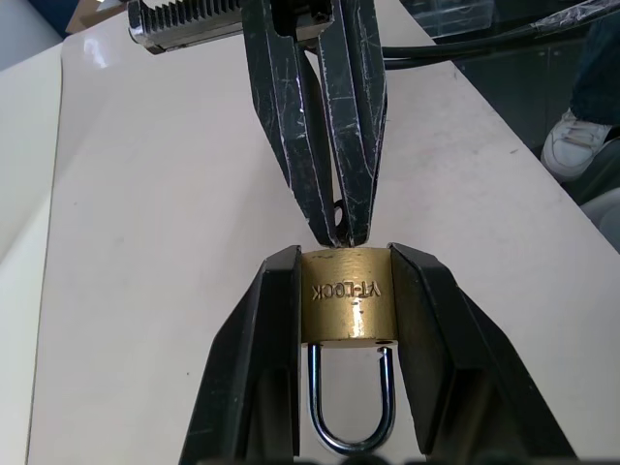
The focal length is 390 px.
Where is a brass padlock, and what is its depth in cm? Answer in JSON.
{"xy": [347, 290], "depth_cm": 9.1}
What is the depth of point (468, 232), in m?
0.234
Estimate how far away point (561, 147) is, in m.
0.864
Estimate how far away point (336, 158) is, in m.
0.086
